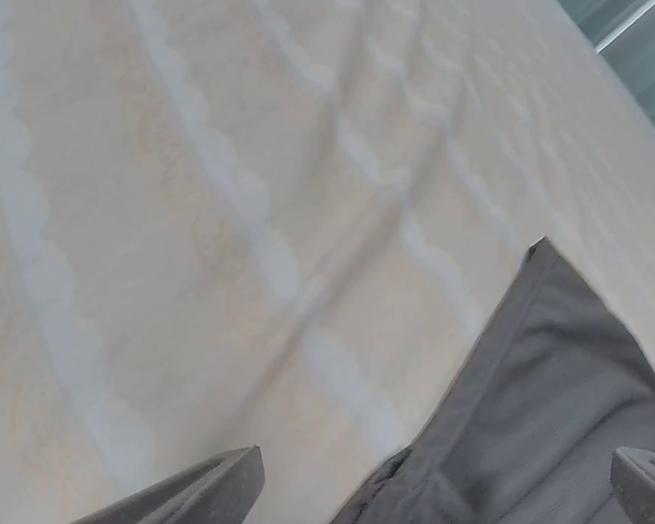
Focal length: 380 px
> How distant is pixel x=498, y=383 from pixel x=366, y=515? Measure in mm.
It's about 88 mm.
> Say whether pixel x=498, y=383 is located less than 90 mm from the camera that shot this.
no
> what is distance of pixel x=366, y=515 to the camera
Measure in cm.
Around 10.9 cm.
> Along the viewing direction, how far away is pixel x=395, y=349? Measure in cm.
About 15.5 cm.
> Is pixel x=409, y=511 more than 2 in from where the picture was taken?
yes
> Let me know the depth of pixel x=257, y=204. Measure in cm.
I'd say 16.1 cm.
